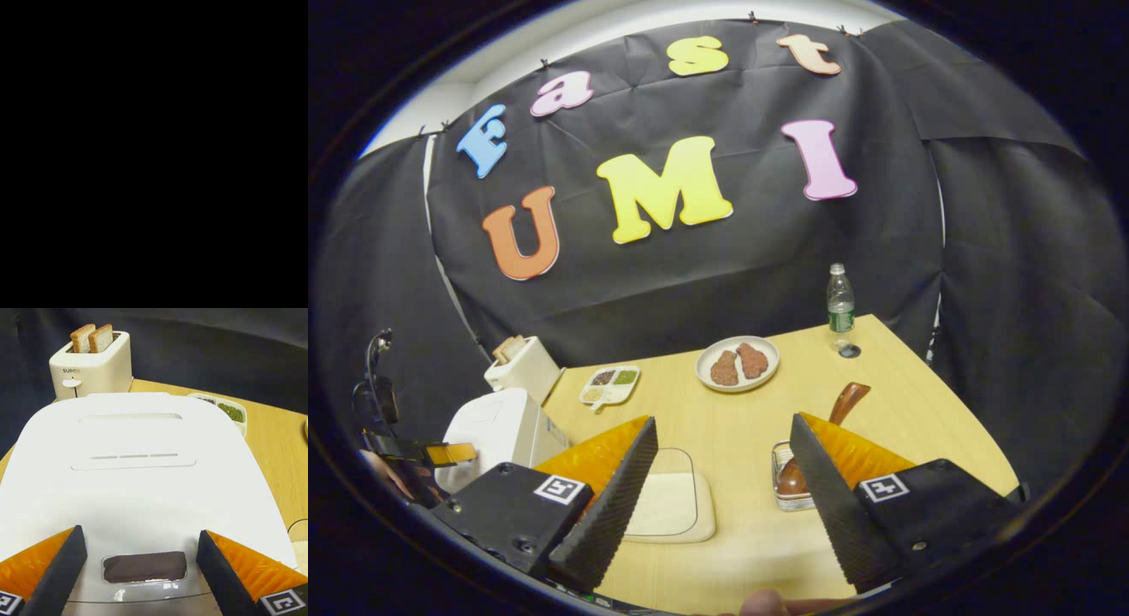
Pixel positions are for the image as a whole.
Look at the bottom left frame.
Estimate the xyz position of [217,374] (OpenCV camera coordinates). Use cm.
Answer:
(18.2, -28.0, 63.4)

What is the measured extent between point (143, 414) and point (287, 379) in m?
0.59

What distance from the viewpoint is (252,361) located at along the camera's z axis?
585mm

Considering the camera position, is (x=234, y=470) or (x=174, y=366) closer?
(x=234, y=470)

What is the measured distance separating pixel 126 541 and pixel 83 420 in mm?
141

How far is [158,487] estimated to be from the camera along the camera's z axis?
18.2 cm

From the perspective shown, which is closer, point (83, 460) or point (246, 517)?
point (246, 517)

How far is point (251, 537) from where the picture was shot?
0.15 m

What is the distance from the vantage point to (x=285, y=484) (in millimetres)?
393

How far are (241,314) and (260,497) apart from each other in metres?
0.57

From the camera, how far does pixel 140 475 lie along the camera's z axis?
0.19 m

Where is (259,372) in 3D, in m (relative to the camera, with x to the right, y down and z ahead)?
(0.304, -0.283, 0.606)

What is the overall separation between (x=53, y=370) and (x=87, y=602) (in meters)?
0.40

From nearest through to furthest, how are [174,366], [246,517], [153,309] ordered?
[246,517], [153,309], [174,366]

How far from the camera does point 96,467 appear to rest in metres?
0.19

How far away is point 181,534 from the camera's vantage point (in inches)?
6.23

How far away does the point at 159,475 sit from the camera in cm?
18.9
